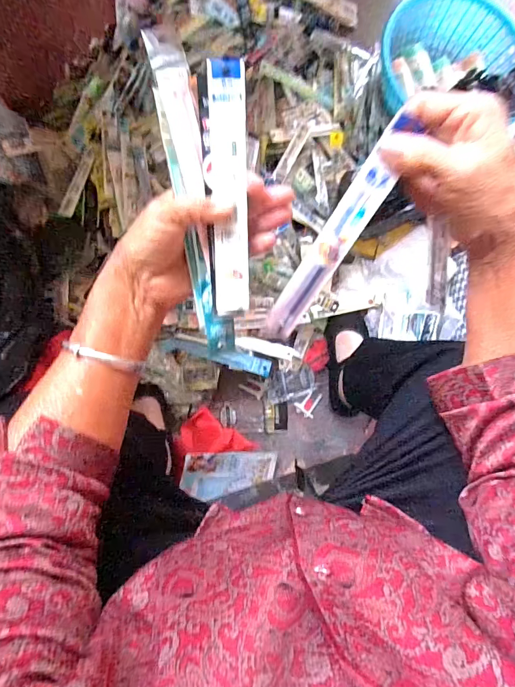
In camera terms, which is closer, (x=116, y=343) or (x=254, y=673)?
(x=254, y=673)

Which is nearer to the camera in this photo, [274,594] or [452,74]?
[274,594]

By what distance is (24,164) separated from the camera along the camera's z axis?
66.8 centimetres

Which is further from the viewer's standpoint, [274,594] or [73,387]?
[73,387]

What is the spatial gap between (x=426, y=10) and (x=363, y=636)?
109.7 centimetres

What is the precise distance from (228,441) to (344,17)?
0.954 m

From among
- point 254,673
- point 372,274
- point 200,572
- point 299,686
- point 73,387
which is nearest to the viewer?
point 299,686

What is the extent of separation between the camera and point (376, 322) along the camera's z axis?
0.772 meters

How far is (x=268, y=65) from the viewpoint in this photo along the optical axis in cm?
76.5

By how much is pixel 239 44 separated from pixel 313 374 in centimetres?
66.7

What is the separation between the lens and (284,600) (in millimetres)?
210

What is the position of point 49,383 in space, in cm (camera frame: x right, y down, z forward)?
(-14.3, 2.8, 26.2)

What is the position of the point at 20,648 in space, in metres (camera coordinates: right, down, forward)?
(-0.112, 0.144, 0.179)

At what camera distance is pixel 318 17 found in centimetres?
84.5

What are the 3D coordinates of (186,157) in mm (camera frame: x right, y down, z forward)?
(-52, -136, 278)

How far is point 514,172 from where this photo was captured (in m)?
0.223

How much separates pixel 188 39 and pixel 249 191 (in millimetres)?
643

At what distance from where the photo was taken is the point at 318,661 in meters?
0.155

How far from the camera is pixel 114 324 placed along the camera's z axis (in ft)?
0.902

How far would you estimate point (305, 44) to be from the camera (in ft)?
2.646

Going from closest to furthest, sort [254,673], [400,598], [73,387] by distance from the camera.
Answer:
[254,673] < [400,598] < [73,387]

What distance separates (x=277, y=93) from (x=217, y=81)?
0.593 m

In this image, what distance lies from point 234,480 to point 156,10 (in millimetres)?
881
